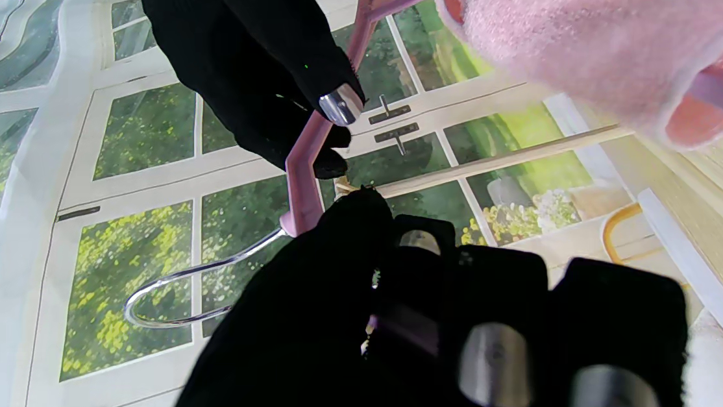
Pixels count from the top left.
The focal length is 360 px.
Using depth, how far is the point at (30, 400) from the point at (26, 30)? A rough figure will do. Tell me briefly.
Answer:
Just about 0.79m.
Not the pixel distance, the real one: how far is the point at (13, 326) from the point at (222, 130)? A rough figure will do. Tell me briefly.
Answer:
roughly 0.39m
Distance of the point at (222, 130) from the lens? A rough figure will do. Tell me briefly.
Answer:
Its depth is about 0.63m.
Please estimate how far the point at (37, 232) lies from the point at (194, 200). A rough figure will do. Tell me briefly.
Answer:
0.24m
